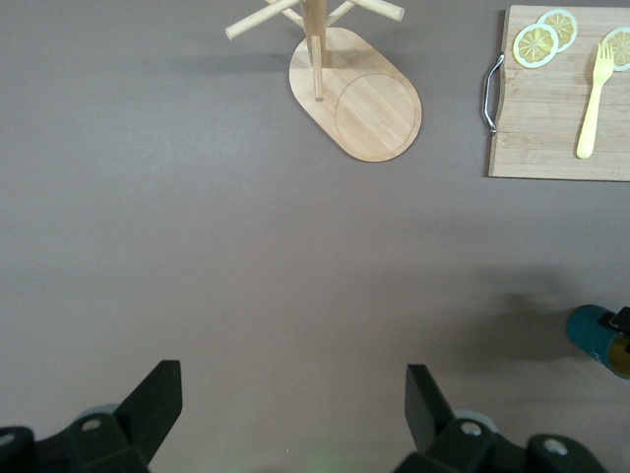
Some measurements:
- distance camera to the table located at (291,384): 26 inches
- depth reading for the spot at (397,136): 23 inches
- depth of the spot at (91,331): 25 inches
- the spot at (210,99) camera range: 23 inches
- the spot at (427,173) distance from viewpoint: 23 inches
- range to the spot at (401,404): 26 inches
